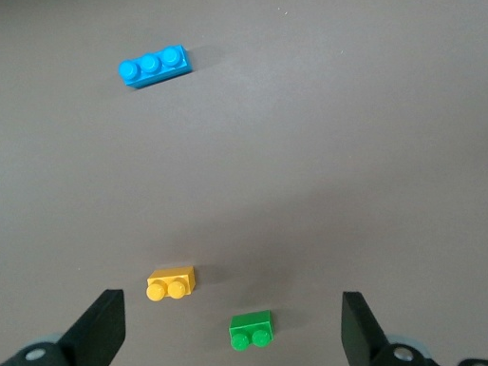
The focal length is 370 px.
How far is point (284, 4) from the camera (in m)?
0.55
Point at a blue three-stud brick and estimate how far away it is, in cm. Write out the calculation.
Pixel: (159, 66)
Edges: (122, 77), (187, 56)
Size in the image = √((187 - 122)² + (77 - 56)²) = 68 px
True size ≈ 9.6 cm
Depth = focal length · true size / size in the image = 370 · 9.6 / 68 = 52.2 cm
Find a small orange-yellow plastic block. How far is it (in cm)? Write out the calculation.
Pixel: (174, 283)
Edges: (148, 286), (195, 281)
Size in the image = √((195 - 148)² + (286 - 281)²) = 47 px
True size ≈ 6.8 cm
Depth = focal length · true size / size in the image = 370 · 6.8 / 47 = 53.5 cm
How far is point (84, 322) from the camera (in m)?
0.12
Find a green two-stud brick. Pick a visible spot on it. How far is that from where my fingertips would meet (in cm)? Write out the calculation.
Where the fingertips would meet: pixel (235, 299), depth ≈ 16.4 cm
Green two-stud brick: pixel (252, 327), depth ≈ 54.8 cm
Forward = object depth - fingertip depth = 54.8 - 16.4 = 38.4 cm
Right of the fingertips ≈ 0.1 cm
Down from the fingertips ≈ 18.8 cm
Total distance = √(forward² + right² + down²) = √(38.4² + 0.1² + 18.8²) = 42.8 cm
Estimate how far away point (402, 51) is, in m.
0.55
